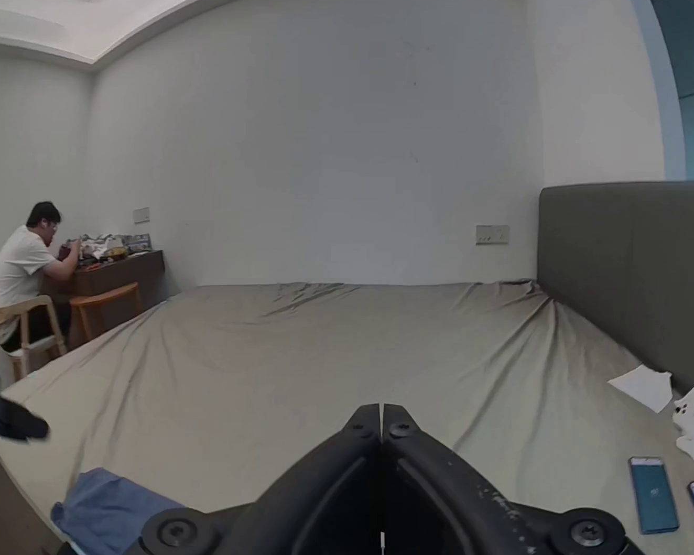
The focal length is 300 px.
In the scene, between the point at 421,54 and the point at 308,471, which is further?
the point at 421,54

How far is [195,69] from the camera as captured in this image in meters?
1.451

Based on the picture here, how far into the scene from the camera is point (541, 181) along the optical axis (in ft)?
4.075

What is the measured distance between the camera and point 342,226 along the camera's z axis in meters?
1.506

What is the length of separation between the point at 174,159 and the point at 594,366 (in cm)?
225.0

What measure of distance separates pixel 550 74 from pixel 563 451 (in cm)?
154.9

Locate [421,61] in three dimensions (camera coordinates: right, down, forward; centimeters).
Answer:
(34.1, -110.6, 122.6)

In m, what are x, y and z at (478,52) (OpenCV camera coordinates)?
(0.636, -1.177, 1.148)

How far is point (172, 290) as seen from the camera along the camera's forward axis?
1.829 meters

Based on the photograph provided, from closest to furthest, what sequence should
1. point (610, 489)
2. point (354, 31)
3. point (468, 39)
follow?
1. point (610, 489)
2. point (468, 39)
3. point (354, 31)

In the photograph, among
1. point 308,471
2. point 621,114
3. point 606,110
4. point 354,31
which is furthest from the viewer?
point 354,31

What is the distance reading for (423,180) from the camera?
137.3 cm

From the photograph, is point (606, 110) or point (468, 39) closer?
point (606, 110)

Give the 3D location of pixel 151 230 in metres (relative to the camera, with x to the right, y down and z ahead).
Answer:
(-1.347, -0.316, 1.760)

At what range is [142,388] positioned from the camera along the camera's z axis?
66.7cm

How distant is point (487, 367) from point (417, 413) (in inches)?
10.00

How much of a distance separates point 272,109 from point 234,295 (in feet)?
3.311

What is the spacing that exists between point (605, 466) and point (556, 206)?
1095 millimetres

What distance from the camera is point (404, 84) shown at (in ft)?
4.177

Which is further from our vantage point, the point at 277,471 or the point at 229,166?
the point at 229,166

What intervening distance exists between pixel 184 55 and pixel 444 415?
2.352m

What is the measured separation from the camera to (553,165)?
1123 mm

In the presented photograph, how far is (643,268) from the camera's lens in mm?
521
